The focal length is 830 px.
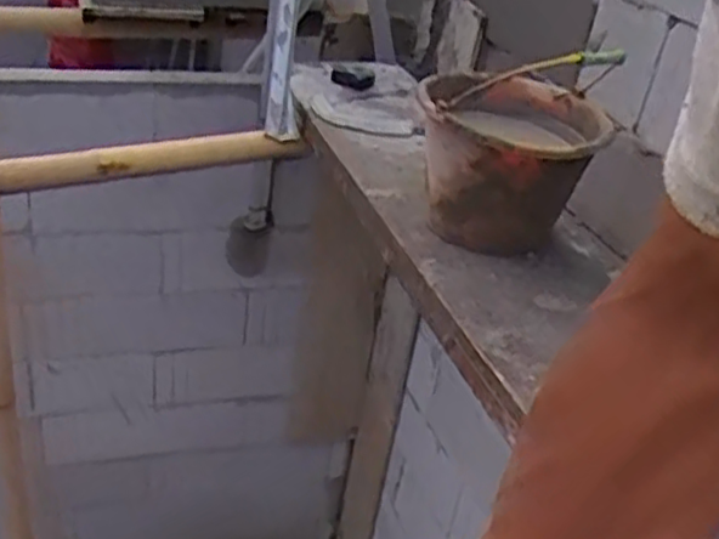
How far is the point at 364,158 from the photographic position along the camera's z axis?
1.515 m

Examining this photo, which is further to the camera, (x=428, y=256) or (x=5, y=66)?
(x=5, y=66)

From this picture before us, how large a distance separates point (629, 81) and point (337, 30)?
0.985 metres

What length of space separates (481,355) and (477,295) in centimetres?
12.5

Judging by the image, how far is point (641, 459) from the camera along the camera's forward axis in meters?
0.343

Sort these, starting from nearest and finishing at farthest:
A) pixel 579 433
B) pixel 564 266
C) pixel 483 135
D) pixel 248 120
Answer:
pixel 579 433, pixel 483 135, pixel 564 266, pixel 248 120

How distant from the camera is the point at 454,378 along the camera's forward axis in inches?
87.40

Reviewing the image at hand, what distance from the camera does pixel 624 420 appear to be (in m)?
0.345

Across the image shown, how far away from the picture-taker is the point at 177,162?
1.680 m

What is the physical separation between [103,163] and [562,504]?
4.434 feet

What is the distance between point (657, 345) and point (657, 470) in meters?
0.051

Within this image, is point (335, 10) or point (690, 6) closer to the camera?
point (690, 6)

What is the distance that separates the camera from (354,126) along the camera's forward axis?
1.575m

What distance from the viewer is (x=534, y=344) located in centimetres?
104.9

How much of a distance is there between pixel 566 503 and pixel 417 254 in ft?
2.821

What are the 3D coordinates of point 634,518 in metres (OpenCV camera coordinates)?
(0.112, 0.102, 0.345)

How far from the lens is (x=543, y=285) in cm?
115.9

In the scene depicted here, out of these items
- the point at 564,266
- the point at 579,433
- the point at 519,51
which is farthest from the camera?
the point at 519,51

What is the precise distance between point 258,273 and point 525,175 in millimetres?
1344

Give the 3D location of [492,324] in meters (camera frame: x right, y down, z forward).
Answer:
(0.169, 0.070, 1.064)

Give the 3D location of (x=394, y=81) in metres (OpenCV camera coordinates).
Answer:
(0.078, -0.425, 1.884)

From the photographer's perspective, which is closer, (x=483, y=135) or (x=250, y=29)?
(x=483, y=135)

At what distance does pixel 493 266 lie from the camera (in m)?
1.201
